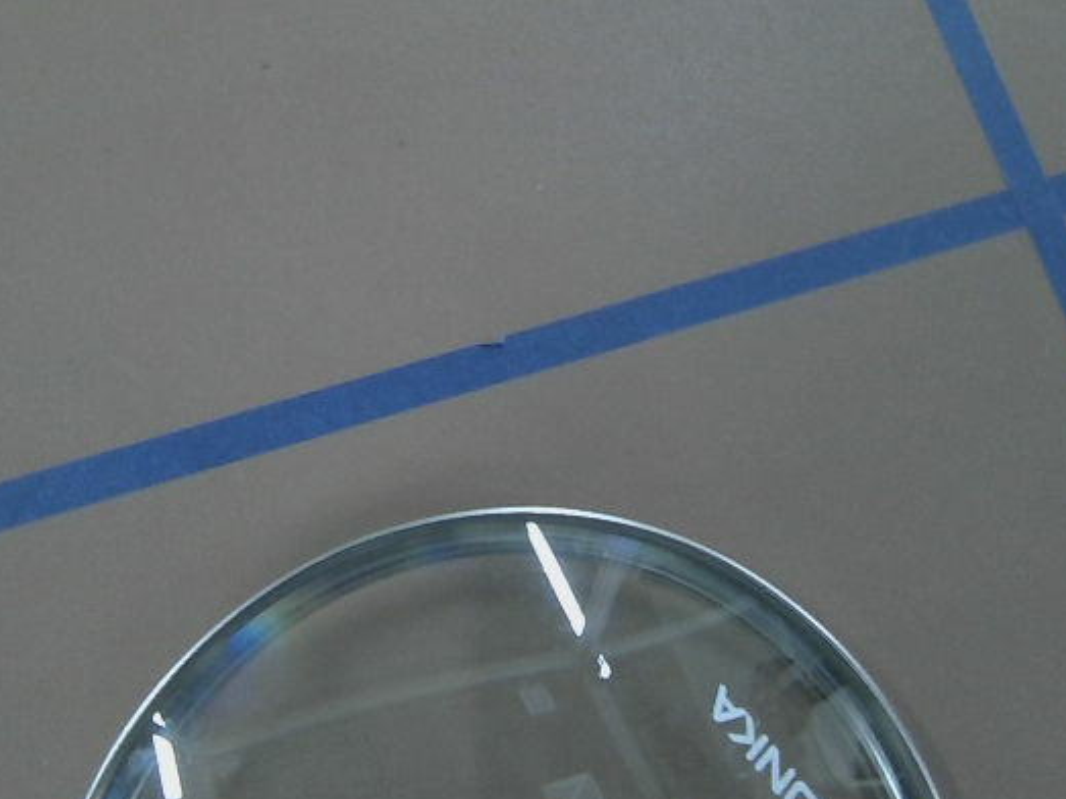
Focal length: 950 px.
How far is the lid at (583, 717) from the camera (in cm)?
19.7
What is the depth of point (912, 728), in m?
0.20
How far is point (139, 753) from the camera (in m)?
0.19
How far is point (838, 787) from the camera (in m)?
0.20
